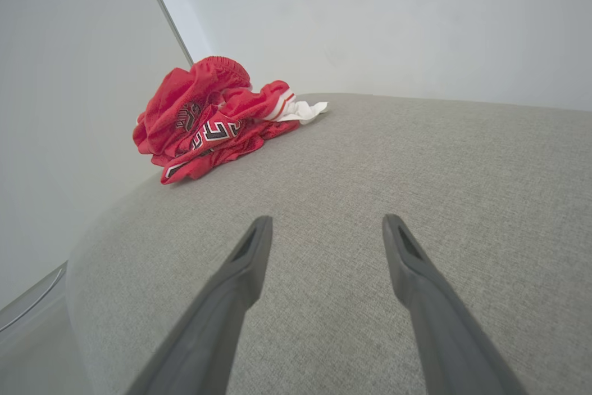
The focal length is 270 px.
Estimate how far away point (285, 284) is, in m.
0.192
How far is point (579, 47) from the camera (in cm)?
35.9
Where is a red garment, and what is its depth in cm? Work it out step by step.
Location: (205, 124)
Endpoints: (190, 69), (234, 159)
Apparent size = sqrt((234 - 190)^2 + (159 - 69)^2) = 100 px
Actual size: about 12.3 cm
Depth = focal length * actual size / apparent size = 270 * 12.3 / 100 = 33.2 cm
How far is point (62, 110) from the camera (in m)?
0.725
